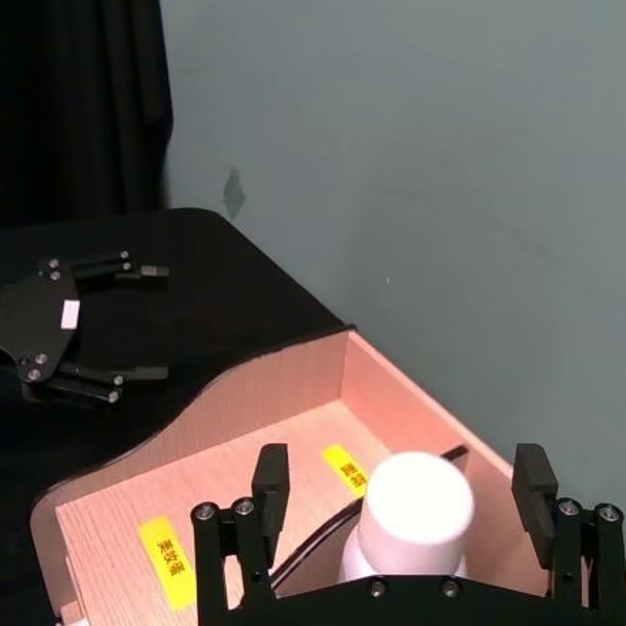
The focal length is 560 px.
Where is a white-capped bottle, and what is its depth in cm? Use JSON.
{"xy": [415, 511], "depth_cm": 17.4}
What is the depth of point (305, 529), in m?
0.284
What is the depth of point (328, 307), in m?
0.643
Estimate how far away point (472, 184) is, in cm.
43.4
